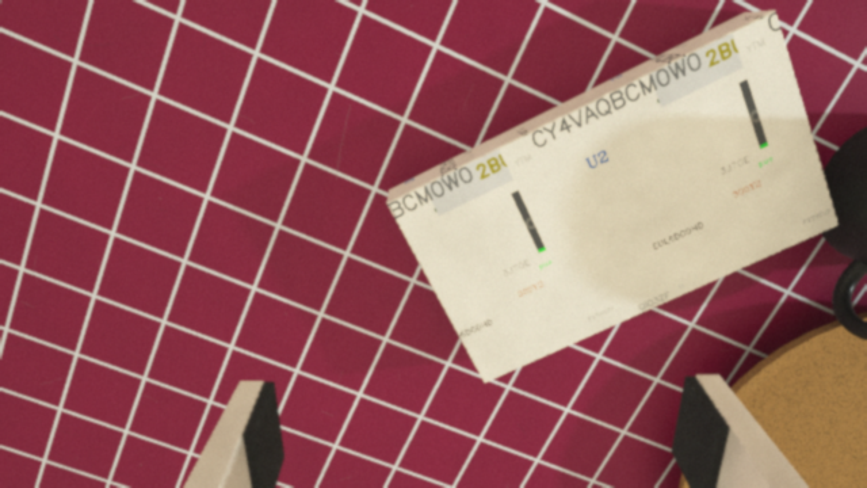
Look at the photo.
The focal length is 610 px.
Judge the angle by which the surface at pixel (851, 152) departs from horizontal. Approx. 90 degrees.
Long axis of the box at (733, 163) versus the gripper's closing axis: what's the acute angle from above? Approx. 26 degrees.
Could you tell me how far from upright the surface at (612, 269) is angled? Approx. 90 degrees.
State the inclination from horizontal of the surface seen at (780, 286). Approx. 0 degrees.
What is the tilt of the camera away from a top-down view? Approx. 19 degrees.
